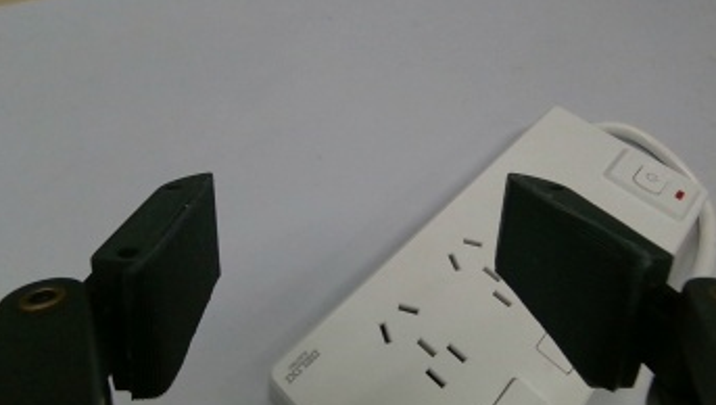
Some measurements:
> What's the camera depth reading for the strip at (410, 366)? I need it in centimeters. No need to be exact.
around 16 cm
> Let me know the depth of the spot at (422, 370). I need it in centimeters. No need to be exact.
around 16 cm
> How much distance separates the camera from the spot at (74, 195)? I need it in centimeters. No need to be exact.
around 22 cm
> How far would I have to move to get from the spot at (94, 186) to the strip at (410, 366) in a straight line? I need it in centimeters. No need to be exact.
around 18 cm
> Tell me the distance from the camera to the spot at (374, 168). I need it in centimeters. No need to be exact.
around 25 cm
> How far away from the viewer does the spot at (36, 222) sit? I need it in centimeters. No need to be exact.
around 21 cm
